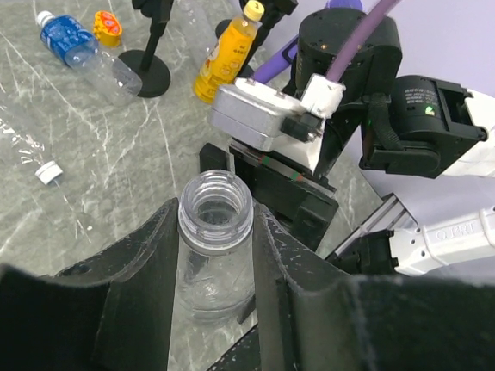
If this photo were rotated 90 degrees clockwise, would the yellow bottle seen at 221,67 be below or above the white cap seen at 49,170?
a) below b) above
a) below
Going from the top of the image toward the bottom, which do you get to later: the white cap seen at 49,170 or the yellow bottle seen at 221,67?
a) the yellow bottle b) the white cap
b) the white cap
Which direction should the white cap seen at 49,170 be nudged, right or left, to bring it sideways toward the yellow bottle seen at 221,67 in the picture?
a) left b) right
b) right
